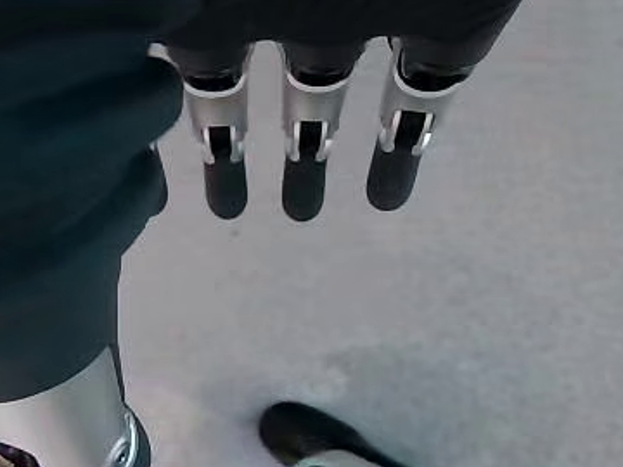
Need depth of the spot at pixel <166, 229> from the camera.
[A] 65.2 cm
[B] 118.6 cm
[A]
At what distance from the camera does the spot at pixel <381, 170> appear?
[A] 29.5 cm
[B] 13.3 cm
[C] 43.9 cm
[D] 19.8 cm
[D]
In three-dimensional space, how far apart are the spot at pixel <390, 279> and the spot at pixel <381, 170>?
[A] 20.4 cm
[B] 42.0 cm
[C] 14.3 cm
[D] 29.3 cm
[B]
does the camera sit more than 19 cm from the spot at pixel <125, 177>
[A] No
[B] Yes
[A]
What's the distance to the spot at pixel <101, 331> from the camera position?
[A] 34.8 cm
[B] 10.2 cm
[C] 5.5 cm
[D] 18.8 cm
[B]
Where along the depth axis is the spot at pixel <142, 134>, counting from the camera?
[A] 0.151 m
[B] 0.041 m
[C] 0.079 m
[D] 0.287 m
[C]
